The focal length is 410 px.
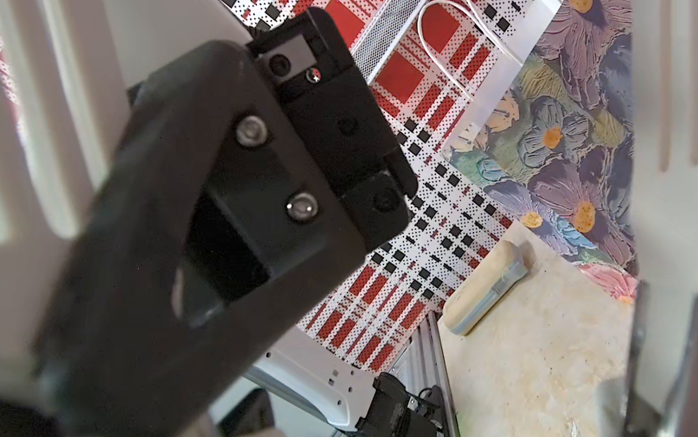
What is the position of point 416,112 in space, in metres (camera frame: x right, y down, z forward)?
(0.135, -0.196, 0.786)

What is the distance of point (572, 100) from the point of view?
313 mm

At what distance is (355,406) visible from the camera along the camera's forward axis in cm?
54.2

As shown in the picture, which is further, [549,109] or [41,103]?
[549,109]

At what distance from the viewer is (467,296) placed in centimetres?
67.8

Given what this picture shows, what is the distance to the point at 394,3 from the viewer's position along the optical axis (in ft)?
2.275

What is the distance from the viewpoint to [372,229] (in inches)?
5.02

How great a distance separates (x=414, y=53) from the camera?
2.465ft

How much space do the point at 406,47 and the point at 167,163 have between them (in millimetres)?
750

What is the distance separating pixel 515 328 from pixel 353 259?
0.551 m

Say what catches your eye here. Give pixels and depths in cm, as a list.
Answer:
- paper bag [571, 124]: 31.5 cm

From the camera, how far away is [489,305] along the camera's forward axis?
2.175 ft

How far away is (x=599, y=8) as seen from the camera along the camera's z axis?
0.306 metres

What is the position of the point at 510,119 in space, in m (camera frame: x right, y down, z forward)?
(0.134, -0.077, 0.314)

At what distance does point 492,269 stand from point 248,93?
615 mm

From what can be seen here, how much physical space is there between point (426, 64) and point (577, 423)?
60.1 cm

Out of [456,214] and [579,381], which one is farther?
[456,214]
